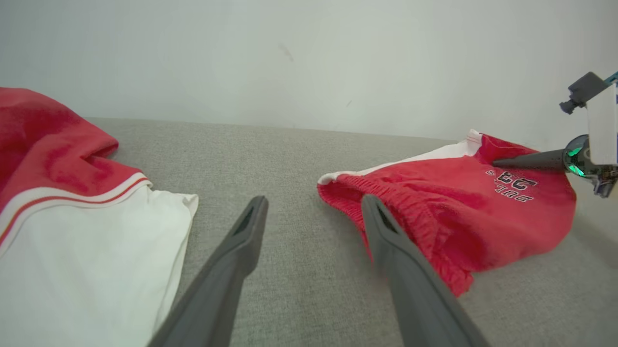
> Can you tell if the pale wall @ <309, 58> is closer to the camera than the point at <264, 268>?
No.
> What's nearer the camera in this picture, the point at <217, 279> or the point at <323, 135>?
Pretty sure it's the point at <217, 279>.
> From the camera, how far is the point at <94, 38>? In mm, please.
About 367 millimetres.
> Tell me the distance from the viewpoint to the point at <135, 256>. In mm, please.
133 millimetres, roughly.
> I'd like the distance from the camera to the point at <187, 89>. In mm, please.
Close to 449 millimetres.
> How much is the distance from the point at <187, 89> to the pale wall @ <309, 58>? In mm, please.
Around 246 millimetres, point to point.
